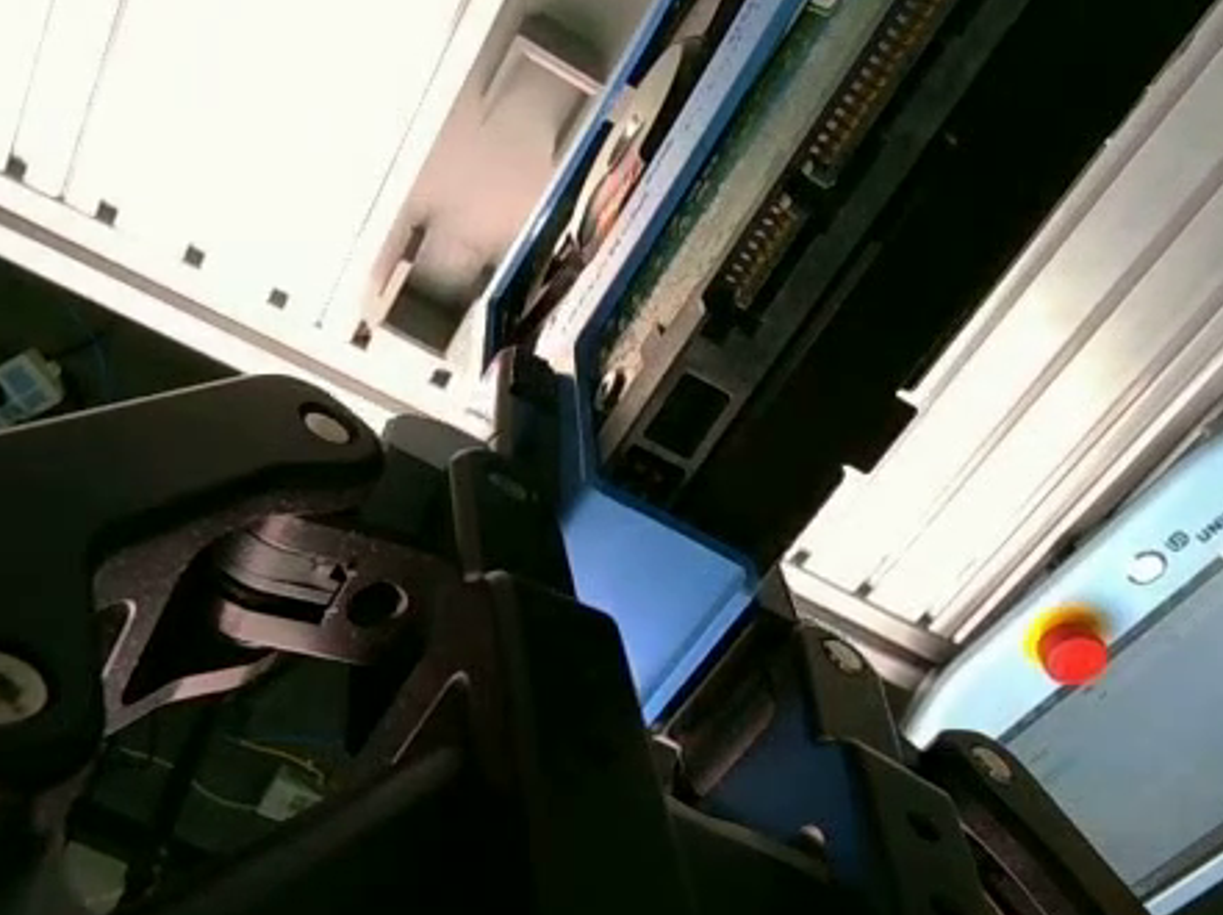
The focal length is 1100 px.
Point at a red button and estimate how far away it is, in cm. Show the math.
Pixel: (1074, 655)
Endpoints: (1038, 652), (1107, 652)
Size in the image = 1107 - 1038 = 69 px
Real size ~ 3.0 cm
Distance = focal length * real size / size in the image = 1100 * 3.0 / 69 = 47.8 cm
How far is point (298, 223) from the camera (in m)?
0.469
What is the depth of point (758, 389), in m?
0.127
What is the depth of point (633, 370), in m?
0.140
